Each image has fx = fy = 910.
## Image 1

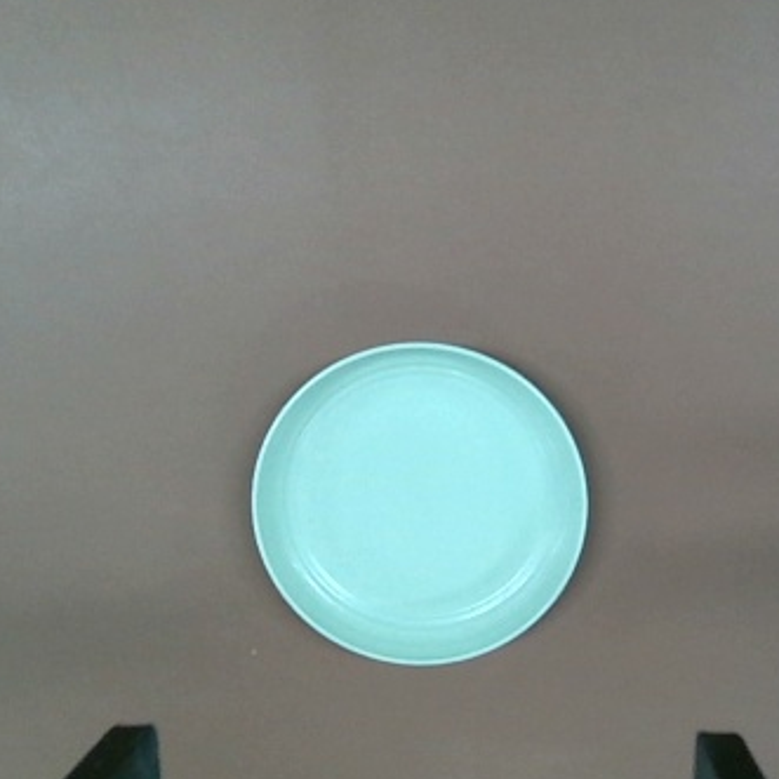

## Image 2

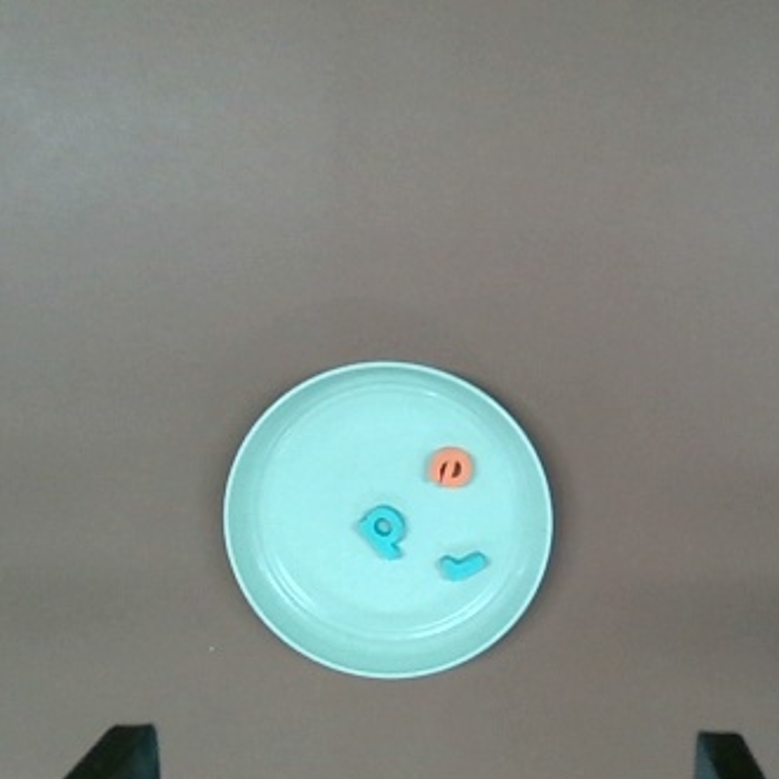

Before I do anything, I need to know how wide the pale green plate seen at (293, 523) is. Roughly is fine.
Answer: 8 in
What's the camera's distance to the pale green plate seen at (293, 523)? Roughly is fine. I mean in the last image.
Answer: 22 in
